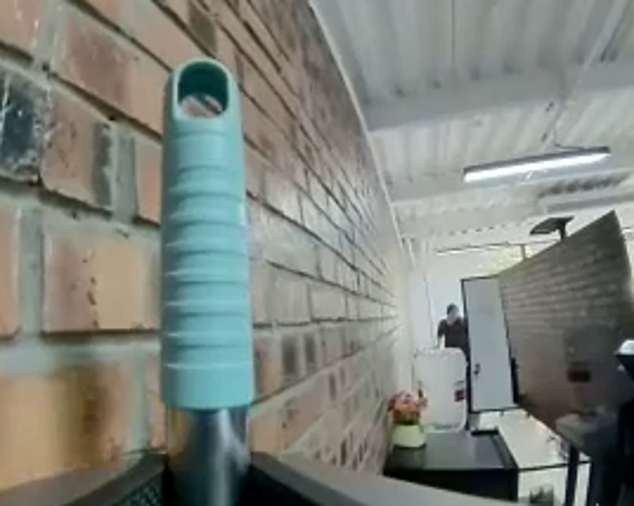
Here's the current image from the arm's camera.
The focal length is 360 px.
What depth does the camera see the spot at <105, 457> at? Answer in inches.

The z-distance from the camera to the spot at <105, 457> is 4.8 inches.

What depth does the camera see the spot at <228, 341> at? Answer in inches.

The z-distance from the camera to the spot at <228, 341> is 3.7 inches.

What depth does the camera see the spot at <516, 228> at? Answer in inches.

The z-distance from the camera to the spot at <516, 228> is 189.6 inches.

